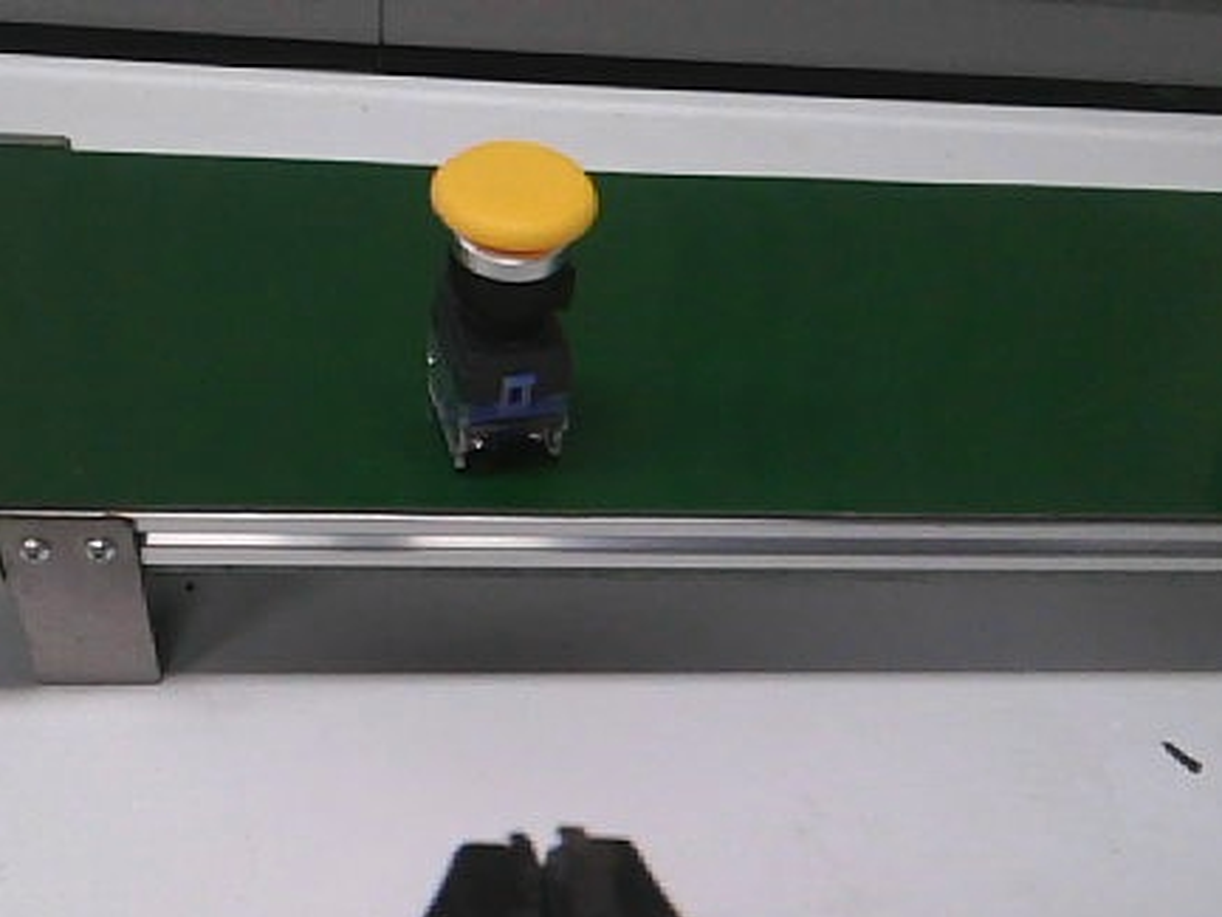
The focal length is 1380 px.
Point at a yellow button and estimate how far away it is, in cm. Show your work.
Pixel: (512, 196)
Opposite edges: (433, 197), (596, 197)
Size in the image = 596 − 433 = 163 px
Physical size ≈ 3.8 cm
Depth = focal length × physical size / size in the image = 1380 × 3.8 / 163 = 32.2 cm
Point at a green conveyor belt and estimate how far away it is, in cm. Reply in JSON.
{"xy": [4, 325], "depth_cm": 38.0}
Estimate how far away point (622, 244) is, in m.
0.428
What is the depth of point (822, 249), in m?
0.435
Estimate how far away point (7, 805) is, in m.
0.367
